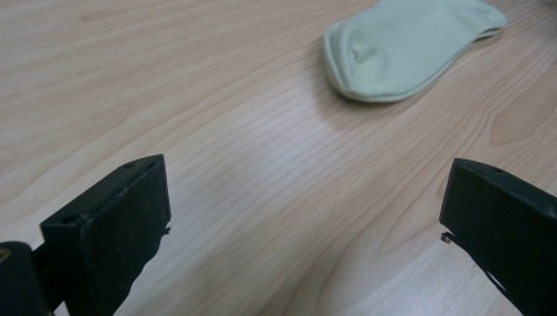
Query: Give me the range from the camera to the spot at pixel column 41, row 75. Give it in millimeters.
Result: Its depth is about 162 millimeters.
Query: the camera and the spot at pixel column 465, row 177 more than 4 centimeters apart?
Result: yep
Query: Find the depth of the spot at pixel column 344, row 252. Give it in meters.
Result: That's 0.13 meters.
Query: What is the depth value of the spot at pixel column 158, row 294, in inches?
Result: Its depth is about 4 inches.
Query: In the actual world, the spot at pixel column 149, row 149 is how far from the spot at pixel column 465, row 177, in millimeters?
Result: The distance is about 136 millimeters.
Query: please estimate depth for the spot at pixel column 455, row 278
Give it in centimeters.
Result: About 13 centimeters from the camera.
